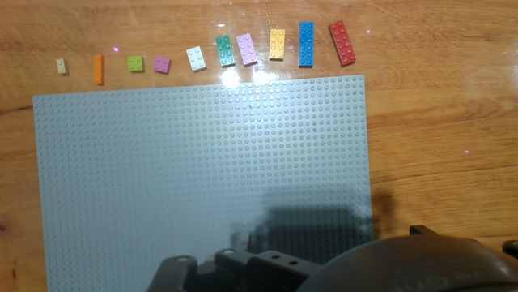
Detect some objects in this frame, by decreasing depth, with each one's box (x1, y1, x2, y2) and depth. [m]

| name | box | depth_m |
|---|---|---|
| gray lego baseplate | [33, 75, 373, 292] | 0.428 |
| white lego brick | [57, 58, 69, 75] | 0.422 |
| orange lego brick | [94, 55, 105, 85] | 0.421 |
| blue lego brick | [299, 22, 314, 67] | 0.418 |
| red lego brick | [329, 20, 356, 67] | 0.418 |
| yellow lego brick | [270, 29, 285, 60] | 0.418 |
| teal green lego brick | [215, 36, 236, 67] | 0.418 |
| purple lego brick | [236, 33, 257, 66] | 0.418 |
| teal green lego brick | [127, 56, 144, 71] | 0.418 |
| purple lego brick | [154, 56, 171, 74] | 0.418 |
| white lego brick | [186, 46, 207, 71] | 0.417 |

